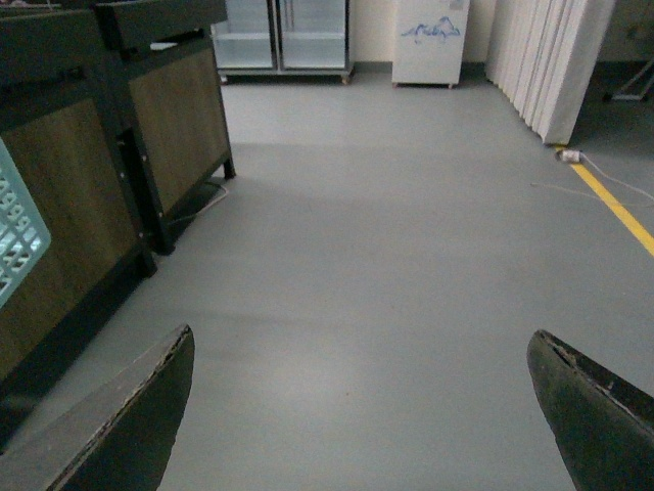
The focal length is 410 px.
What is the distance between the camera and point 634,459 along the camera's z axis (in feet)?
0.23

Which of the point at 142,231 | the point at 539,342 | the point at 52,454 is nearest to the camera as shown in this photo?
the point at 52,454

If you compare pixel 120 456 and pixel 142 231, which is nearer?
pixel 120 456

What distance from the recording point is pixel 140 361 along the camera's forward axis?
0.269 feet

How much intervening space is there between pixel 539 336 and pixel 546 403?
15 millimetres

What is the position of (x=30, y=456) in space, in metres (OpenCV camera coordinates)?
(-0.045, 0.031, 0.061)

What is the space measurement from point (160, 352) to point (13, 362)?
93.4 cm

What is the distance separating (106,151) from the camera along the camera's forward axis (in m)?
1.02

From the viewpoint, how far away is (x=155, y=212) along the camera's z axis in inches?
47.40

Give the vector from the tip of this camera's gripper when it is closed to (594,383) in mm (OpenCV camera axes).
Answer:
(44, 3, -23)

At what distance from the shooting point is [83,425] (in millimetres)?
66

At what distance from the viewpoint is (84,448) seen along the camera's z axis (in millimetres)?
62

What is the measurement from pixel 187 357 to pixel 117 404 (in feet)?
0.08

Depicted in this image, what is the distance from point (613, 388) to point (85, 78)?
114.1cm

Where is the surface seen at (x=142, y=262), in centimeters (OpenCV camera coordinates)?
(-55.2, 3.6, 120.8)

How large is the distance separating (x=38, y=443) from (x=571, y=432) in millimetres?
99

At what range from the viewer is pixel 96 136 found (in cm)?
98.4

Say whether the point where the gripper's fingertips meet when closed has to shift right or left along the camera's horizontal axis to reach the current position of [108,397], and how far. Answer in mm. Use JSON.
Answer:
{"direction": "left", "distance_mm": 47}

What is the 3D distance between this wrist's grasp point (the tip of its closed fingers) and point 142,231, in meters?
1.22

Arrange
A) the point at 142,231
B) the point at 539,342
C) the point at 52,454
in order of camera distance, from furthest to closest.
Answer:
the point at 142,231 > the point at 539,342 > the point at 52,454

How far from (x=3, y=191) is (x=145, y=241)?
72.5 cm

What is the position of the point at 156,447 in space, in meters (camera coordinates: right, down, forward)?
(-0.034, 0.039, 0.081)

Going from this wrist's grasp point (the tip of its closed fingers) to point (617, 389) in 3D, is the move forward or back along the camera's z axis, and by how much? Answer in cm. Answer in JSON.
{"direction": "back", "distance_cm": 2.4}

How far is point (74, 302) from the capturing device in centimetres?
94.3

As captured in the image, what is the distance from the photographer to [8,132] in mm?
747

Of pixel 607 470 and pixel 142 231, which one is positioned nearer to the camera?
pixel 607 470
